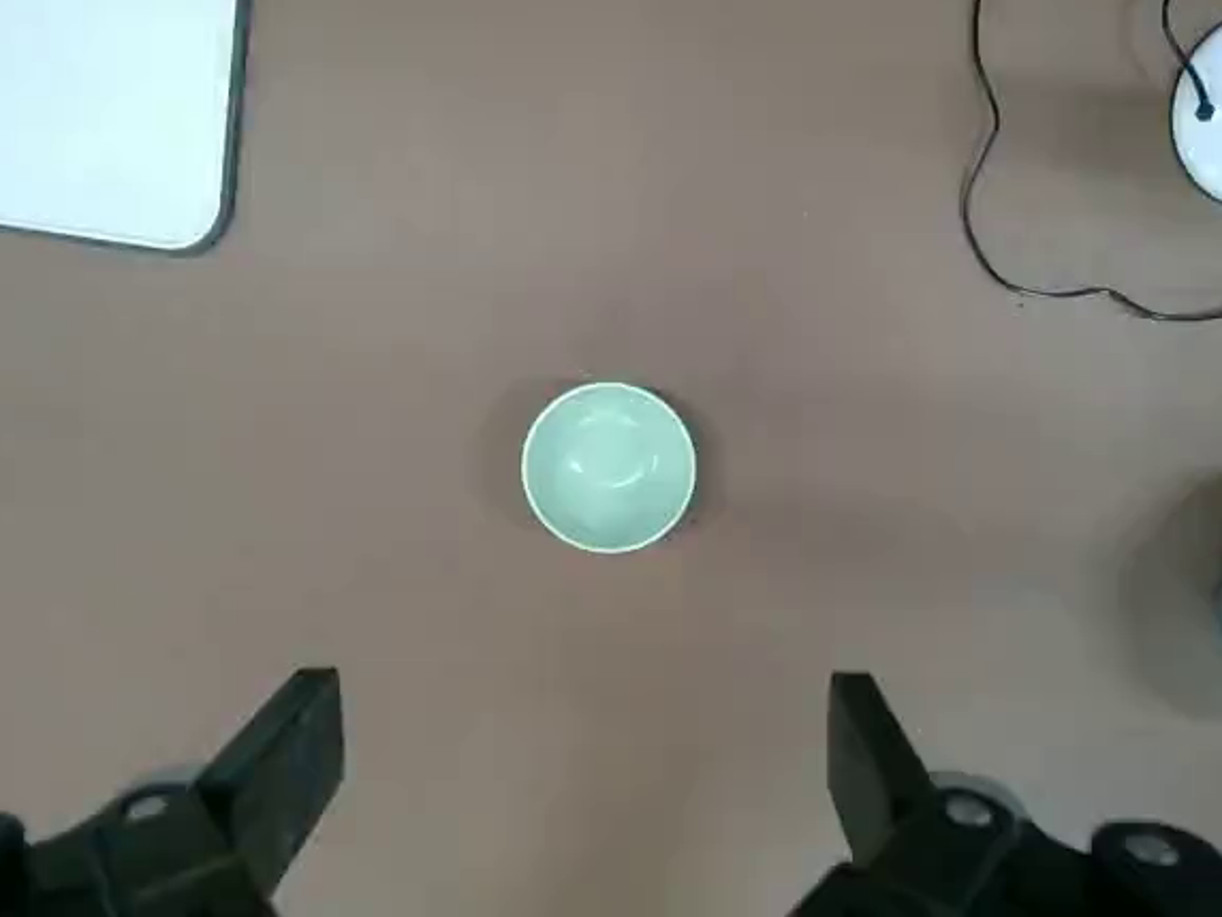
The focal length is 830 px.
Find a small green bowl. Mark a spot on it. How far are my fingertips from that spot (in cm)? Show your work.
Where the fingertips would meet: at (590, 684), depth ≈ 15.6 cm
Small green bowl: at (609, 456), depth ≈ 62.3 cm
Ahead = object depth - fingertip depth = 62.3 - 15.6 = 46.7 cm
Right of the fingertips ≈ -1.0 cm
Down from the fingertips ≈ -2.0 cm
Straight-line distance = √(ahead² + right² + down²) = √(46.7² + (-1.0)² + (-2.0)²) = 46.8 cm
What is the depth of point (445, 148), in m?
0.598
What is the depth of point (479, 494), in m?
0.634
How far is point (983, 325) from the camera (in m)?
0.612
